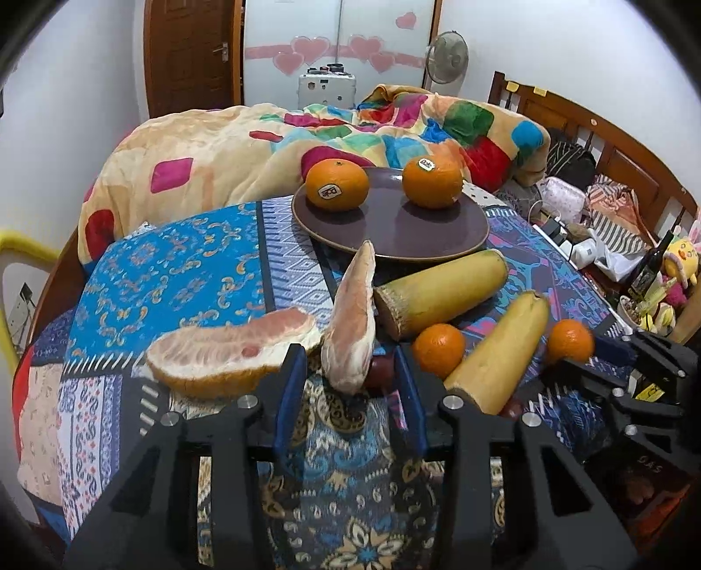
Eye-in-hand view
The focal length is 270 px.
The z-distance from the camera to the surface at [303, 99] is 136.0 cm.
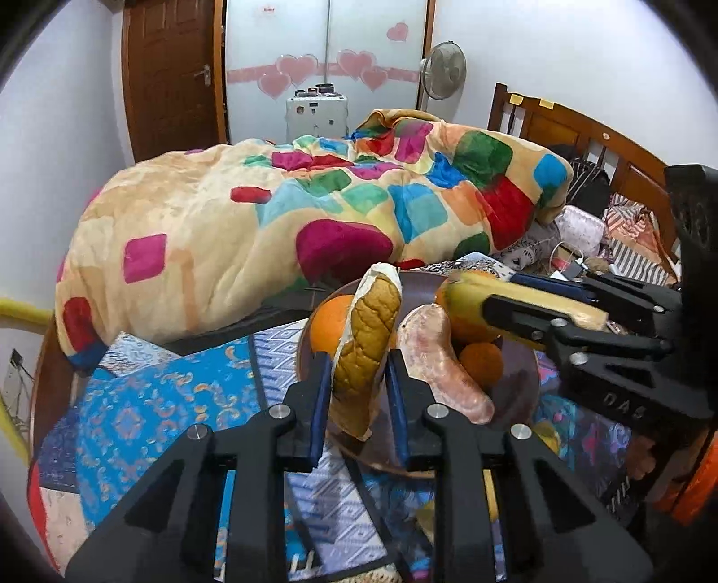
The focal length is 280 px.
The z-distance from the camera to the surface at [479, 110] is 136.1 cm.
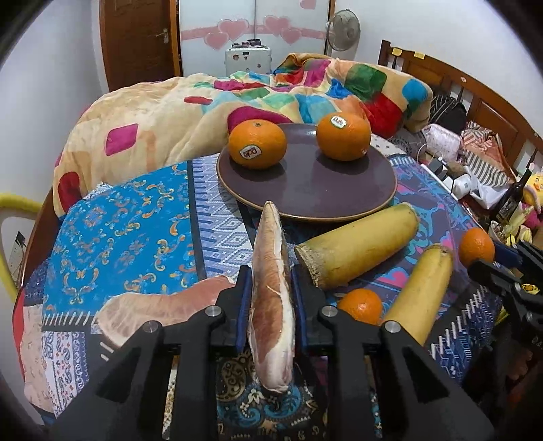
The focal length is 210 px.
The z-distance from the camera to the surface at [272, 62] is 155.5 cm.
